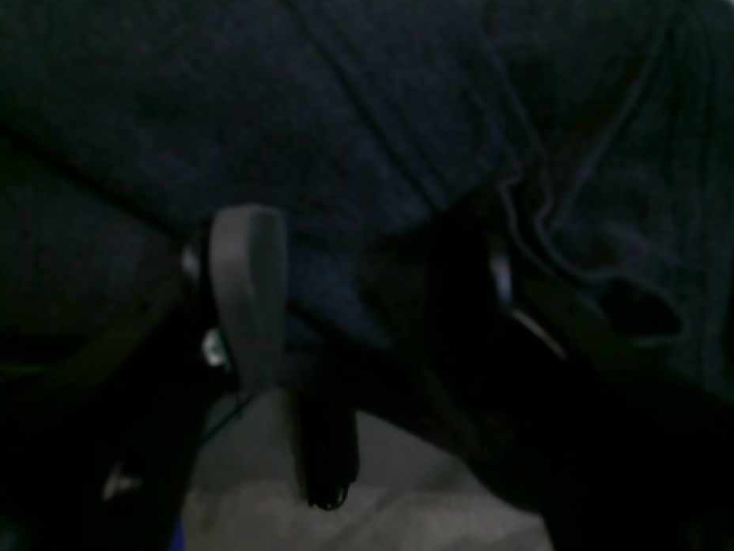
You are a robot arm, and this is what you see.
<question>By how much does the camera's distance to point (493, 533) exceed its distance to point (278, 27)?
a. 9.0 cm b. 78.9 cm c. 38.3 cm d. 18.6 cm</question>
<answer>b</answer>
<question>By how much does the camera's distance to point (346, 481) exceed its distance to point (613, 166)?
a. 354.2 cm b. 79.5 cm c. 167.8 cm</question>
<answer>b</answer>
<question>How far off is point (278, 27) from point (399, 108)?
a. 5.3 cm b. 3.1 cm</question>
<answer>b</answer>
<question>Quick one: depth of point (399, 108)?
a. 9.2 cm b. 3.7 cm c. 2.3 cm d. 5.8 cm</question>
<answer>a</answer>
